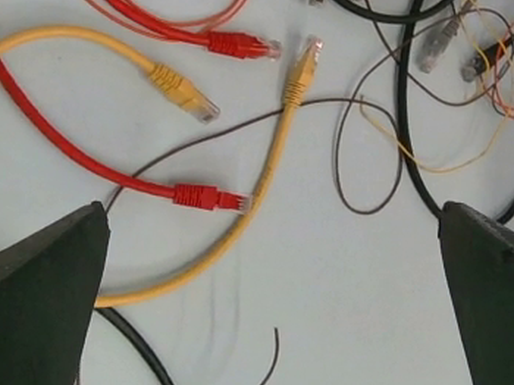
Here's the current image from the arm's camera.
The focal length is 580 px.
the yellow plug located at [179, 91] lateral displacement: 5 centimeters left
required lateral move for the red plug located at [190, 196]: left
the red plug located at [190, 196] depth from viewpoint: 31 centimeters
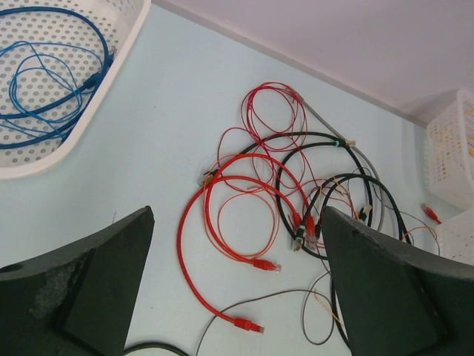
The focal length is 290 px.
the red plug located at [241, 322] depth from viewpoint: 40 centimeters
